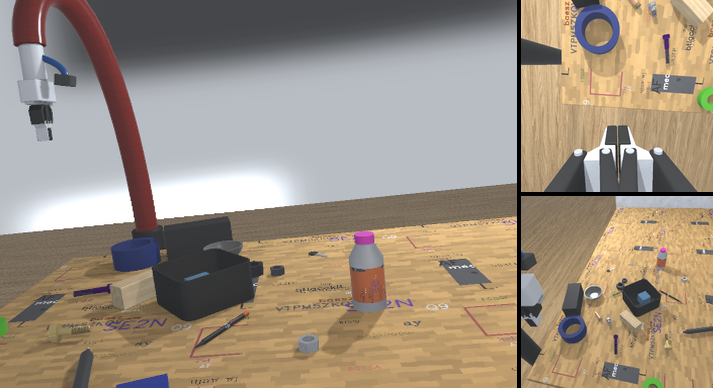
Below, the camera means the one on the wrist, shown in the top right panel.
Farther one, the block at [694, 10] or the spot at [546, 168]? spot at [546, 168]
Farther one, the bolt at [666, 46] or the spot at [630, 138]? bolt at [666, 46]
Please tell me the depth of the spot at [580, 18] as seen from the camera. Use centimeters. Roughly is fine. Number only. 33
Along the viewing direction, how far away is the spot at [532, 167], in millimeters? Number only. 1344
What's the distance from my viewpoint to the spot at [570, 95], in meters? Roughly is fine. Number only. 0.42
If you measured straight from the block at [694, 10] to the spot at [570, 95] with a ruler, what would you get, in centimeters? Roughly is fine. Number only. 39
